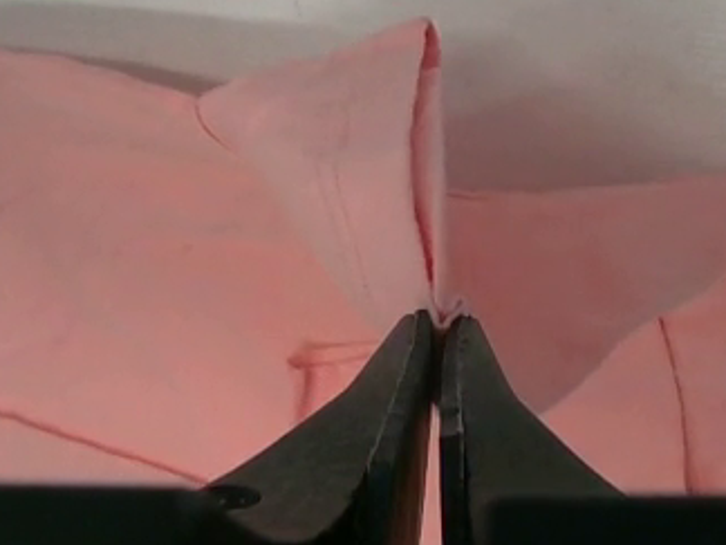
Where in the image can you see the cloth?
(366, 167)

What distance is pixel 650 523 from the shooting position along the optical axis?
3.1cm

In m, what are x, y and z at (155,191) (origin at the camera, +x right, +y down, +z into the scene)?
(-0.101, -0.040, 0.448)

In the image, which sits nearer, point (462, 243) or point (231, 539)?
point (231, 539)

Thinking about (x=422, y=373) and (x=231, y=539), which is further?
(x=422, y=373)

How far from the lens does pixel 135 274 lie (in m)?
0.465

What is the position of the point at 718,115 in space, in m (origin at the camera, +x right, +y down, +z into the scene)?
(0.126, -0.056, 0.298)

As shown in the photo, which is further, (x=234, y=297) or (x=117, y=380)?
(x=117, y=380)

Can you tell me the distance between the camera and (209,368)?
44.8cm

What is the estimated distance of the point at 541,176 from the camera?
33.8 cm

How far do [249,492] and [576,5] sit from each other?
284mm

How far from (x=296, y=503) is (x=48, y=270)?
458mm

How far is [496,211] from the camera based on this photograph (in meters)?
0.343

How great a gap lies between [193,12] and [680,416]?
0.923ft

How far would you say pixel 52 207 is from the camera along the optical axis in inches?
19.33

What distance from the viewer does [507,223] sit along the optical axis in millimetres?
341

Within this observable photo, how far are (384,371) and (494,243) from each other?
0.775ft

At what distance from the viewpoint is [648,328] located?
323 mm
